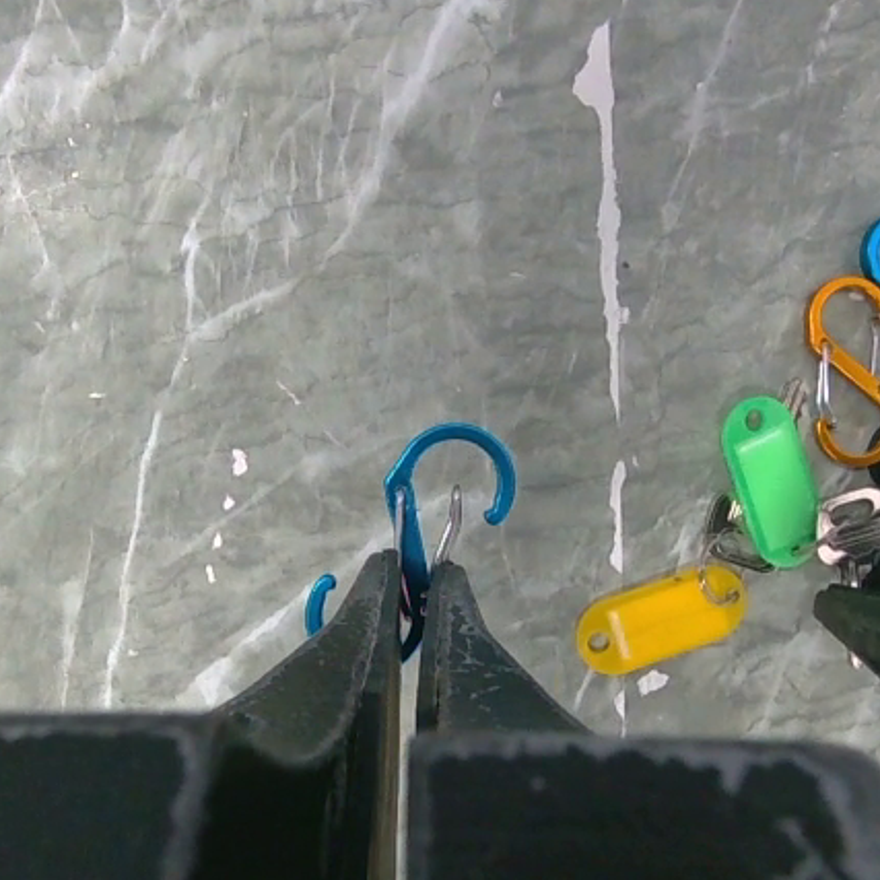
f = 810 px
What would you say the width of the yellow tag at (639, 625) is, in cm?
2 cm.
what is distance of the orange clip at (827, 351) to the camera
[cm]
22 cm.
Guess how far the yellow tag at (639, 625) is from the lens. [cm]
22 cm.
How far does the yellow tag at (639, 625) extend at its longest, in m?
0.05 m.
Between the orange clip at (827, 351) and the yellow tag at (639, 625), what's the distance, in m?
0.09 m.
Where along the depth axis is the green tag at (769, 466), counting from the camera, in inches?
9 in.
